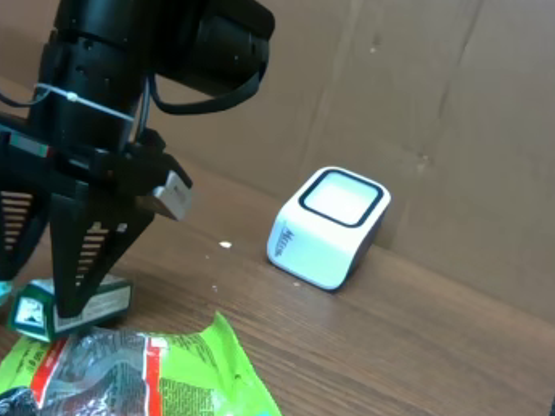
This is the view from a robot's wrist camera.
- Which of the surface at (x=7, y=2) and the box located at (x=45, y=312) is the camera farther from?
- The surface at (x=7, y=2)
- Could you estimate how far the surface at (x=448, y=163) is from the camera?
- Approximately 60 cm
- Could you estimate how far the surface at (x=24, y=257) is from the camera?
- Approximately 33 cm
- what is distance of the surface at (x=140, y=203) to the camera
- Approximately 31 cm
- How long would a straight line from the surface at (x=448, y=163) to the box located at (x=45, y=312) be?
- Approximately 46 cm
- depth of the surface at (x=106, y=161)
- Approximately 27 cm
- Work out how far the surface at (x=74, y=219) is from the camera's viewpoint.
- Approximately 27 cm
